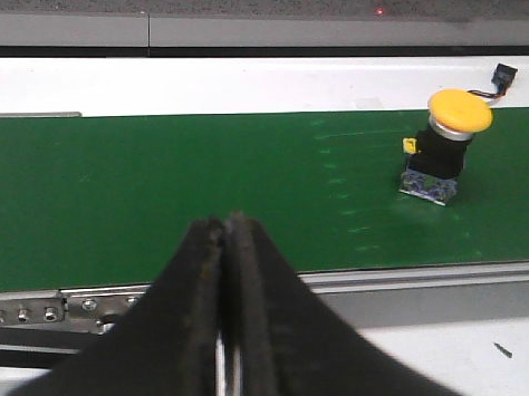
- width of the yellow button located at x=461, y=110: 4 centimeters
